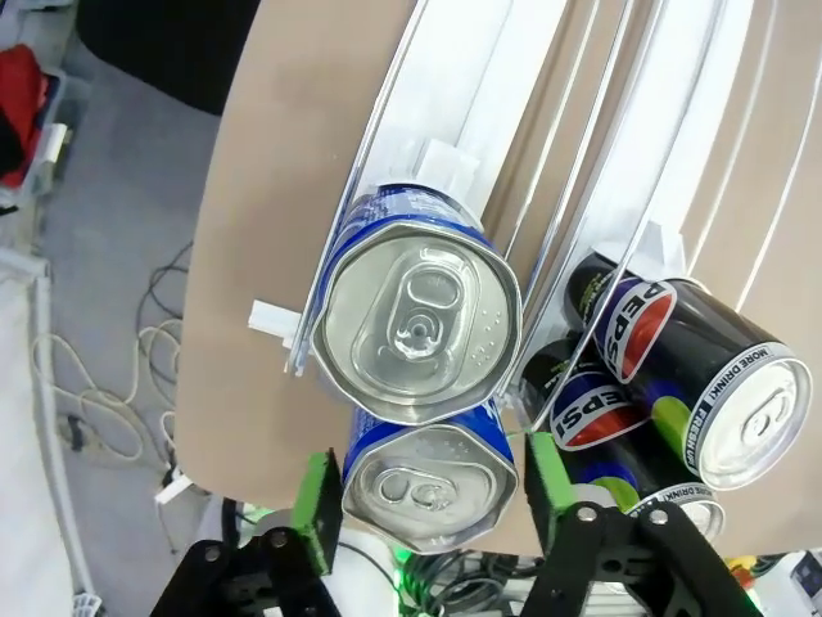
Input: Compared with panning left, does panning the camera right carry more or less chance of the dark can near <723, 388> blocking the middle of the view?
A. more
B. less
Output: A. more
Input: If the camera image were flipped horizontally, on which side of the dark can near <723, 388> would the blue can near <434, 485> appear, left or right?
A. right
B. left
Output: A. right
